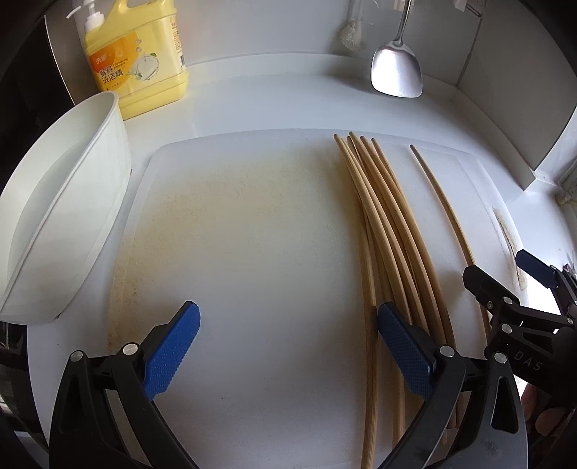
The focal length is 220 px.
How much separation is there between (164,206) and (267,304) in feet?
0.352

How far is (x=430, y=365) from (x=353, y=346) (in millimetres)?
55

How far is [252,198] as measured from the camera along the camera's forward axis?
150mm

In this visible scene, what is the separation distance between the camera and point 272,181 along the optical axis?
158 millimetres

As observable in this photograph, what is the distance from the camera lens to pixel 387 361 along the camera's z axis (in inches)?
3.99

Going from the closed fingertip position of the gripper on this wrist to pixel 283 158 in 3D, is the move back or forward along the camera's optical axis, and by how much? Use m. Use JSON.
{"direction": "forward", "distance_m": 0.039}

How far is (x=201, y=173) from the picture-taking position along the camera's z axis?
0.162 m

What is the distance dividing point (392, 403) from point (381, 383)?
1.6cm

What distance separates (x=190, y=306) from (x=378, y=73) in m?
0.361

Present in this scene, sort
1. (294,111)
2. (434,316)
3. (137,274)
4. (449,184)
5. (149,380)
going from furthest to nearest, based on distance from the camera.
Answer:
1. (294,111)
2. (449,184)
3. (137,274)
4. (434,316)
5. (149,380)

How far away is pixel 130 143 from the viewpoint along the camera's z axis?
20.7 cm

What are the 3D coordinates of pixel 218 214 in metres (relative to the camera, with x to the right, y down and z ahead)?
(-0.048, -0.018, 0.144)

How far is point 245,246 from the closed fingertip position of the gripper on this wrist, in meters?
0.042

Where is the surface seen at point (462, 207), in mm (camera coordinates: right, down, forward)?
(161, -32, 157)

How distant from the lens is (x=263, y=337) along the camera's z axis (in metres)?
0.110

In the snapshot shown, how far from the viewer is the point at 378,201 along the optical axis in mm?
138

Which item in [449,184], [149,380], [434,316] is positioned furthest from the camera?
[449,184]

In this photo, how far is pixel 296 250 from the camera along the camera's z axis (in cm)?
13.3

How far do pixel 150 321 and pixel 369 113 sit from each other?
30.7 cm

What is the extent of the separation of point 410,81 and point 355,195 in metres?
0.274

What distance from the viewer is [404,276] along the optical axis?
11.5 cm

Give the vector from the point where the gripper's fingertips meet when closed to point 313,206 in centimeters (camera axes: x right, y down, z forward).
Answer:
(1.7, -5.8, 1.7)

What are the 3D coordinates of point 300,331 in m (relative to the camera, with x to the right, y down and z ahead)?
(0.007, 0.048, 0.112)

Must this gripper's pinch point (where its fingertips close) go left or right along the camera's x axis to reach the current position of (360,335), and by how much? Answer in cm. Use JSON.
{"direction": "right", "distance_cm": 4.0}

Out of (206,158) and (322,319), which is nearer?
(322,319)

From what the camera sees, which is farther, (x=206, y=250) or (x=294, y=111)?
(x=294, y=111)

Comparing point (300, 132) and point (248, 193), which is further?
point (300, 132)
